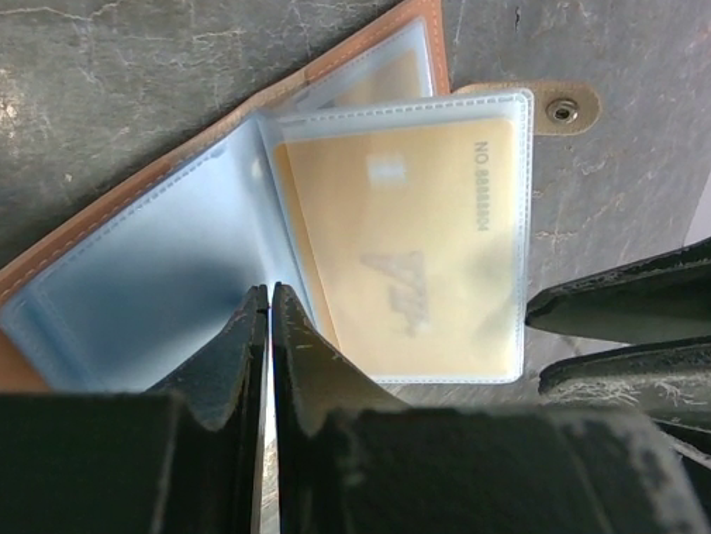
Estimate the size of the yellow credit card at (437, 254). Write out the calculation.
Actual span: about 5.6 cm
Edges: (302, 268), (515, 246)
Span in pixels = sqrt((515 - 302)^2 + (268 - 246)^2) = 214 px
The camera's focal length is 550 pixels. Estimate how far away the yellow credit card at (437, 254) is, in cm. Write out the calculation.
Depth = focal length * actual span / span in pixels = 550 * 5.6 / 214 = 14.4 cm
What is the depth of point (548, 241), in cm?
30.9
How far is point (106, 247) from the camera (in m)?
0.116
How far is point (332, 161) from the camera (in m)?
0.135
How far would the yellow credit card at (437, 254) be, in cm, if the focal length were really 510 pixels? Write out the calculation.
Depth = focal length * actual span / span in pixels = 510 * 5.6 / 214 = 13.3 cm
